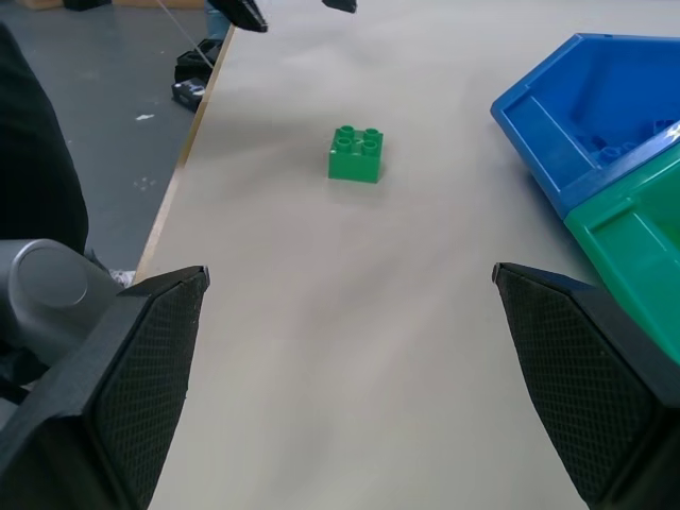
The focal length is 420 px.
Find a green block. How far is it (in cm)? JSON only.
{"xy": [355, 149], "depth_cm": 25.9}
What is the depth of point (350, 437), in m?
0.158
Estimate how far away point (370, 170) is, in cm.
26.2
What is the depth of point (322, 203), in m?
0.253
